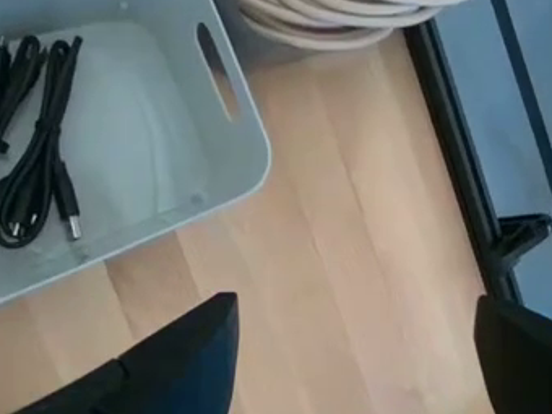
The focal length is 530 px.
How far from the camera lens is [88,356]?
0.316m

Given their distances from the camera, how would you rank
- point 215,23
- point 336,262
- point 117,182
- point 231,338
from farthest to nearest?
point 336,262
point 117,182
point 215,23
point 231,338

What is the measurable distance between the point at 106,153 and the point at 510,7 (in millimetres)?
1882

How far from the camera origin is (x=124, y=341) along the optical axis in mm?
325

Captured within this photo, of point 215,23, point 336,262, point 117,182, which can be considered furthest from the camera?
point 336,262

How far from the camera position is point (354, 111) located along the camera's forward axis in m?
0.420

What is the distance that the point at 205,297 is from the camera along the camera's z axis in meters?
0.351

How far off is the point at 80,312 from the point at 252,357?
11.5cm

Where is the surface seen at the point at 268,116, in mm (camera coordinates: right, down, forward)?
(-5, -65, 386)

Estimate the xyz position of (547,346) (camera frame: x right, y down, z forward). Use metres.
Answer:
(0.042, 0.021, 0.078)

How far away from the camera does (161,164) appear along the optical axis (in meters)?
0.344

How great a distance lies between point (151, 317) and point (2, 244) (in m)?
0.094

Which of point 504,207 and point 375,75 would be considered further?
point 504,207

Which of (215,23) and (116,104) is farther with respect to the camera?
(116,104)

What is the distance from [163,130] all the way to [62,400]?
29.5cm

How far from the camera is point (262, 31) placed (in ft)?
1.071

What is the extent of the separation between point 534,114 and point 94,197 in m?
1.850

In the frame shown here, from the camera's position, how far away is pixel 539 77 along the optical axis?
6.099ft

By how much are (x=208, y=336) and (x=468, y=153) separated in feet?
1.340

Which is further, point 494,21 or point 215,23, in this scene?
point 494,21

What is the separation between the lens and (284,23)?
32.7cm

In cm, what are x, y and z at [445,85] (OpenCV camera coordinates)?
(14.4, -10.3, 44.5)

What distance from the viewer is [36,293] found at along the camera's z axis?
0.308 metres
